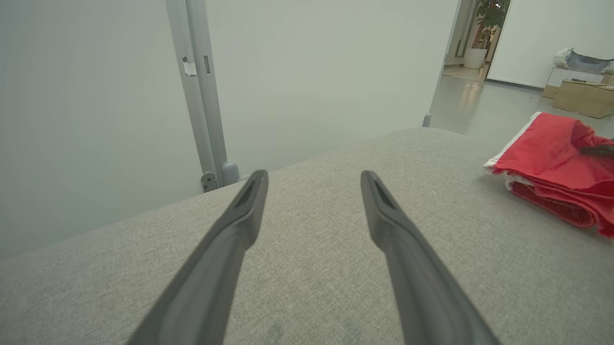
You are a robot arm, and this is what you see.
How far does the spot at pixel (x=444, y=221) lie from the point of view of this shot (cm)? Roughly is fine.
Approximately 25 centimeters.
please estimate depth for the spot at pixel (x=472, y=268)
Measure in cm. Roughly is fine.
Approximately 20 centimeters.
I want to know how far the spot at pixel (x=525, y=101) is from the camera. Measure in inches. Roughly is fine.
Approximately 107 inches.
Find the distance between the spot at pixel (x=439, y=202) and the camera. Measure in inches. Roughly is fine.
Approximately 11 inches.
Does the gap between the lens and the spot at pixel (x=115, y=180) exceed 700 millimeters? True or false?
False.
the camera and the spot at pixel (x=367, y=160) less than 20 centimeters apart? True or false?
False.
